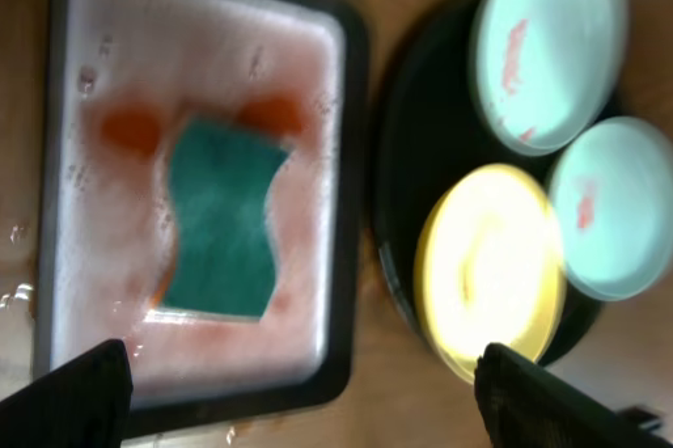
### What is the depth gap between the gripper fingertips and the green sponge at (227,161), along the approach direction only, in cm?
19 centimetres ahead.

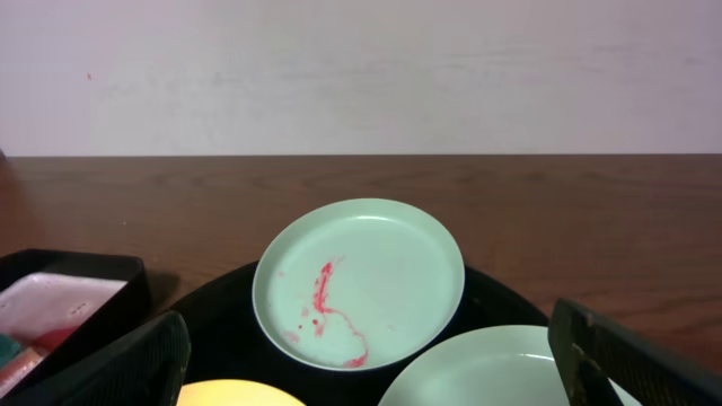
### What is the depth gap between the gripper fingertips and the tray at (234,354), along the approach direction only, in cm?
14 centimetres ahead.

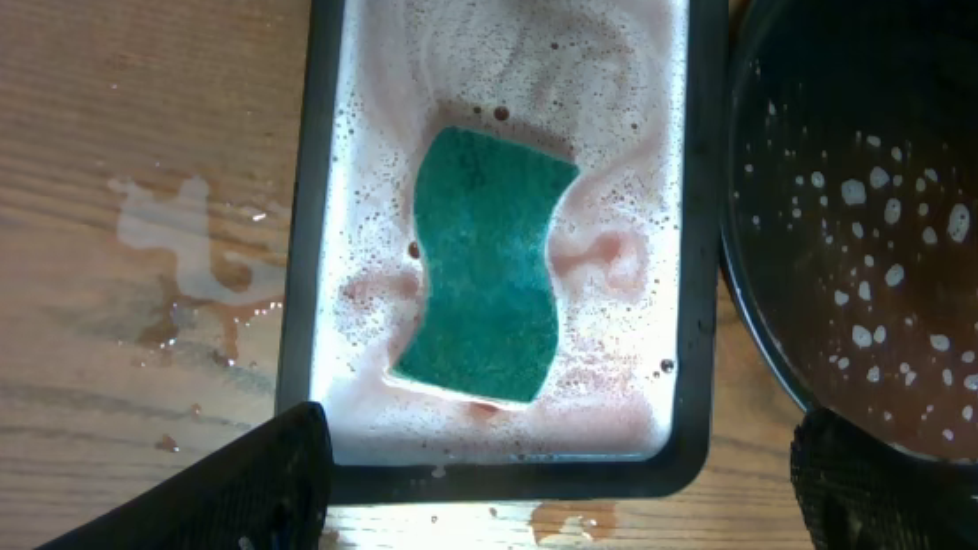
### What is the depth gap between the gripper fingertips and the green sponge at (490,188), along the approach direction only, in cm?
18 centimetres ahead.

